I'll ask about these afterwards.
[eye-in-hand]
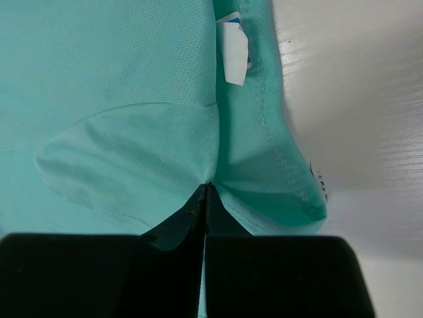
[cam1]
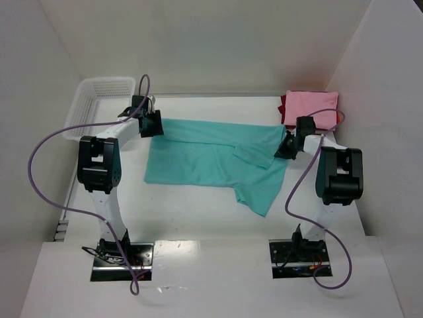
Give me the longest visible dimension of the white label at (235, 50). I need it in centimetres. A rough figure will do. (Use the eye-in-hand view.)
3
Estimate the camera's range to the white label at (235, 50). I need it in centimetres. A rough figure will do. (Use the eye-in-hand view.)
12
